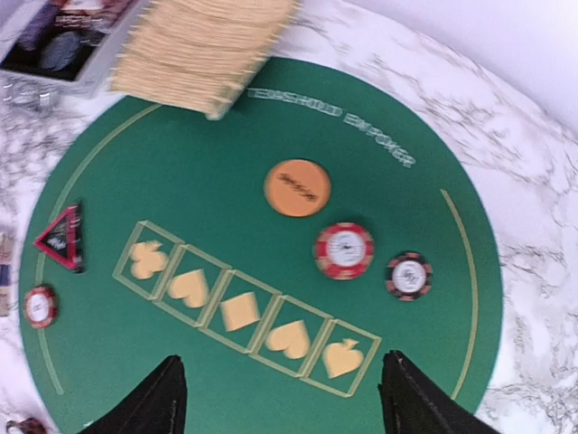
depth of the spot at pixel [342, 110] 275 millimeters
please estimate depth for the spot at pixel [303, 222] 253 millimeters
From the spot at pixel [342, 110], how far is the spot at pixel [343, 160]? 51 millimeters
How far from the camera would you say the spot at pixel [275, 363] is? 230 millimeters
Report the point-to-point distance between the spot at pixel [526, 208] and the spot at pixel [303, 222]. 238 millimeters
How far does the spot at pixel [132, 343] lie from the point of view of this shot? 233 millimeters
